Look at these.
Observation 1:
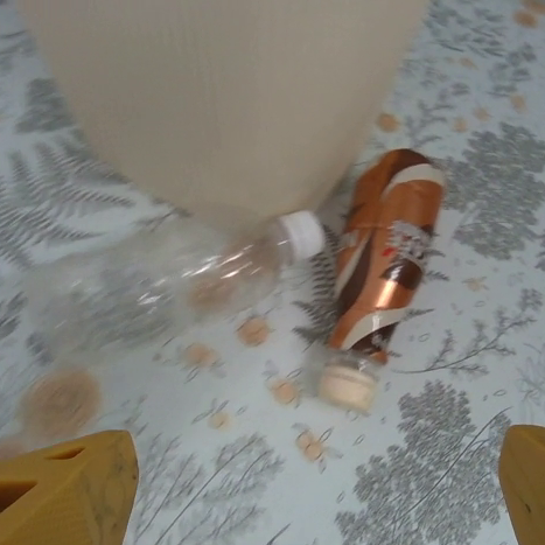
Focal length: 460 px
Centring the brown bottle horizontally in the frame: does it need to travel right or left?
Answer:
left
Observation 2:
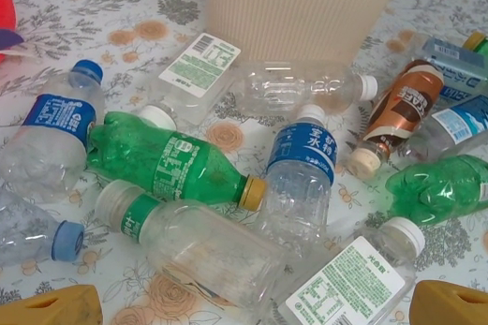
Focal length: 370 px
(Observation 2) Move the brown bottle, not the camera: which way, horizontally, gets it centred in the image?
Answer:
left
